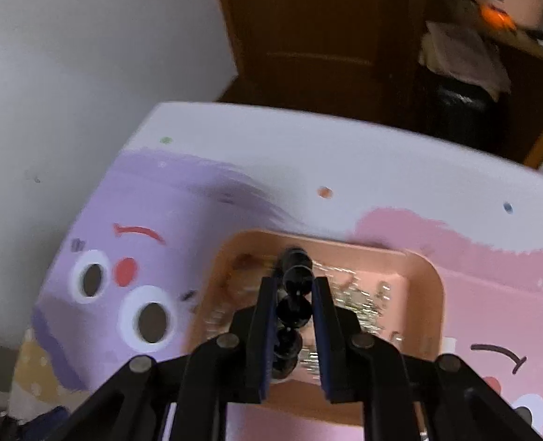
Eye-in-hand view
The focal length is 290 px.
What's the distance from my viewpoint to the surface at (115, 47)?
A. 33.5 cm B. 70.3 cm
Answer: B.
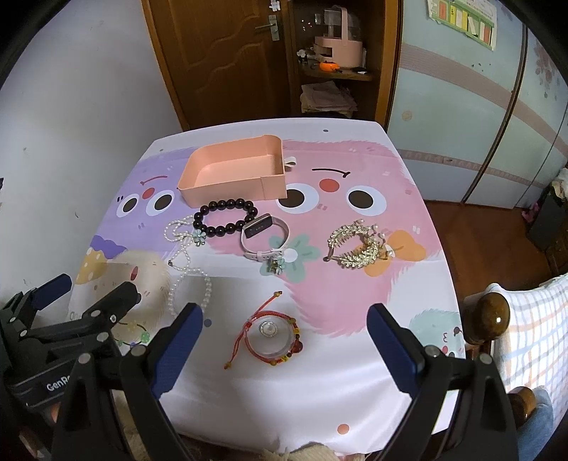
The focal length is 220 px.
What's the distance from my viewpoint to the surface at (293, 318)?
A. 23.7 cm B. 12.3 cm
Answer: A.
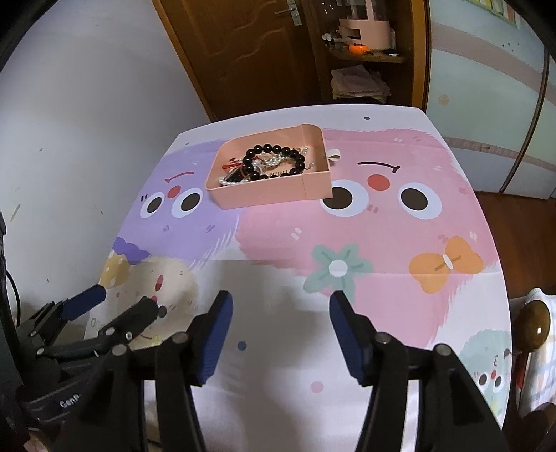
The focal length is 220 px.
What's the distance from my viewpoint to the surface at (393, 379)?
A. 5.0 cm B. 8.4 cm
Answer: A.
